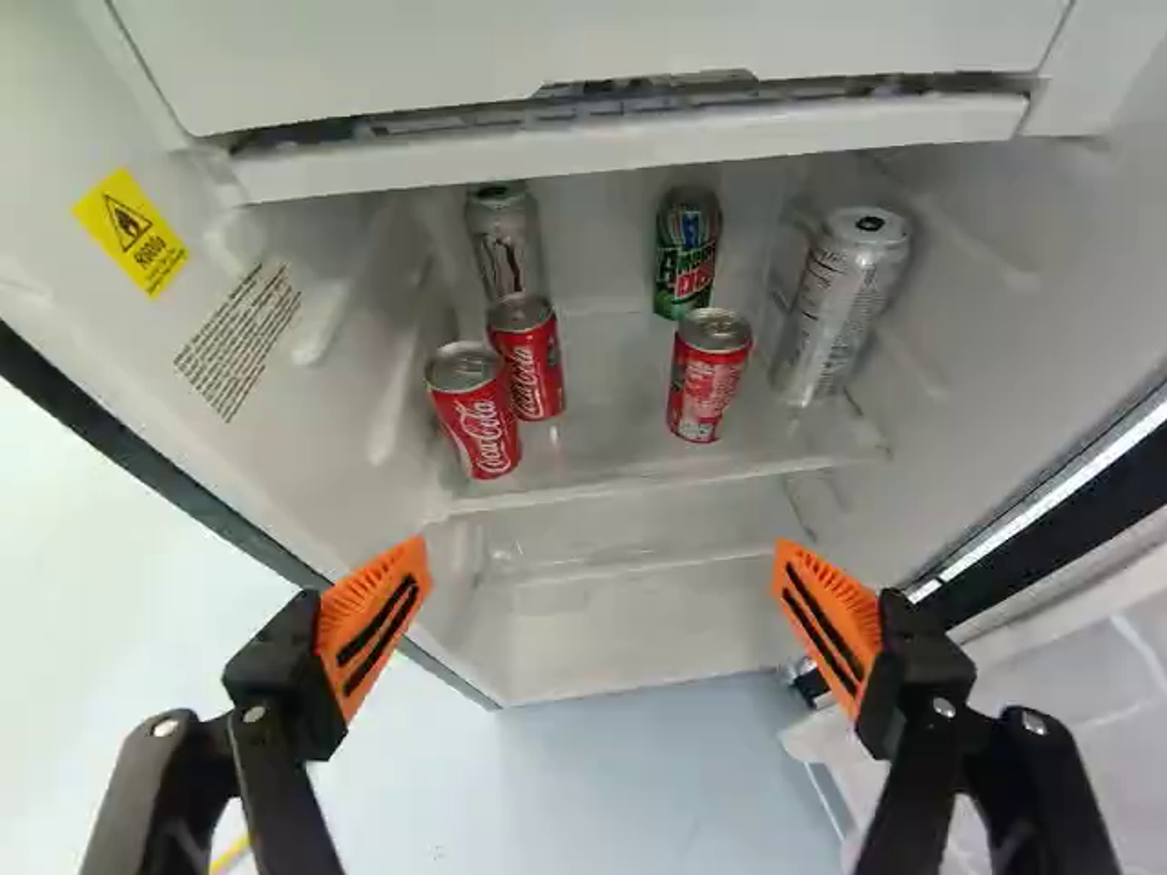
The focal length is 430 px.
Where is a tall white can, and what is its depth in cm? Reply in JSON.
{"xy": [841, 305], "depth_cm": 32.2}
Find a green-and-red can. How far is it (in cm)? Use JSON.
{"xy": [686, 250], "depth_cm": 42.9}
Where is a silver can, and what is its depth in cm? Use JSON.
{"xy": [504, 243], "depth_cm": 37.9}
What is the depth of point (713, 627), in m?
0.649
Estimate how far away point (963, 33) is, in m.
0.156
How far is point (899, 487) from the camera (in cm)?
36.7
